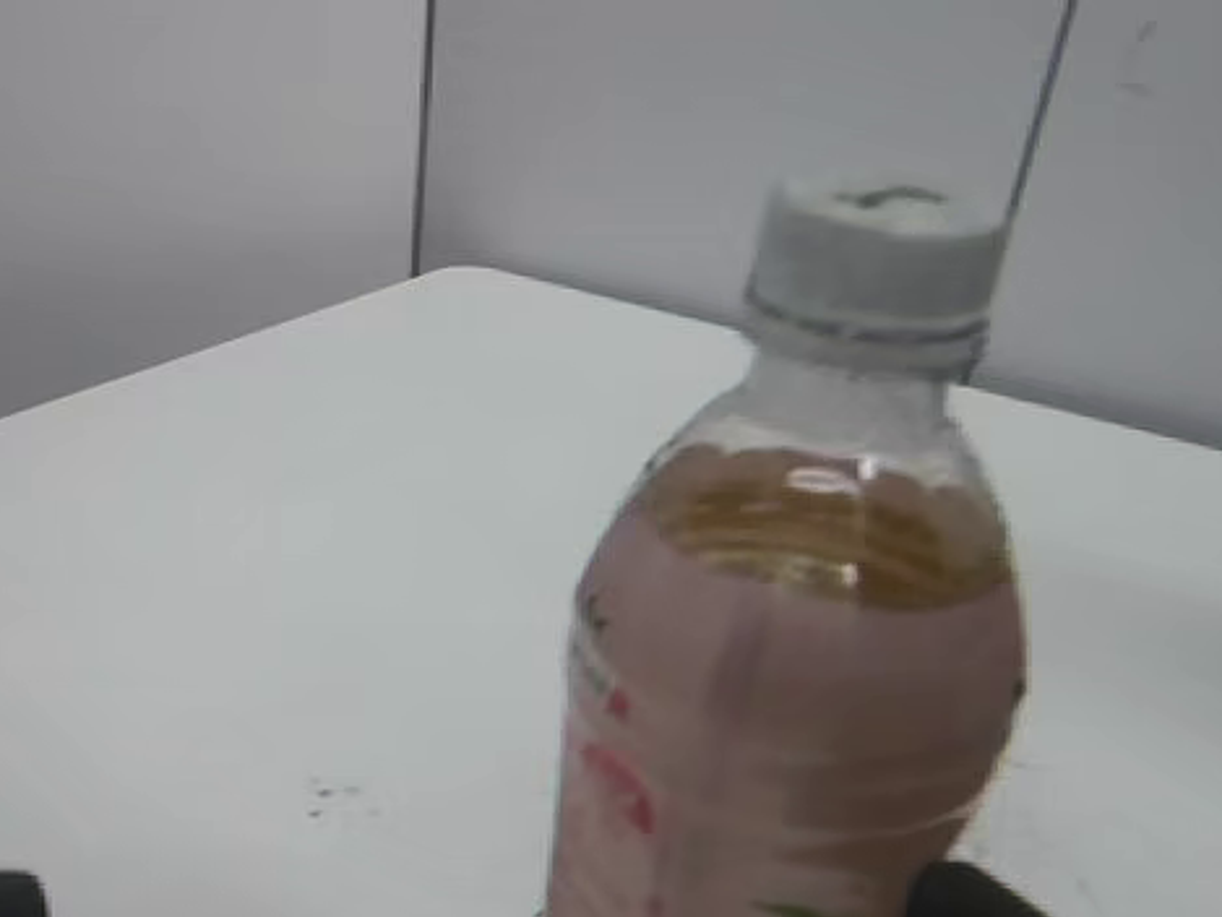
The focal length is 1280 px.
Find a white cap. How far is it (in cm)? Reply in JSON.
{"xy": [874, 272], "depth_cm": 14.9}
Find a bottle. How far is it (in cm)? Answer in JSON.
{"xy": [798, 631], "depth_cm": 15.2}
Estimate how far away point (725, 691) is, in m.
0.15
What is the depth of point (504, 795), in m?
0.36
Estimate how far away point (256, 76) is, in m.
0.77
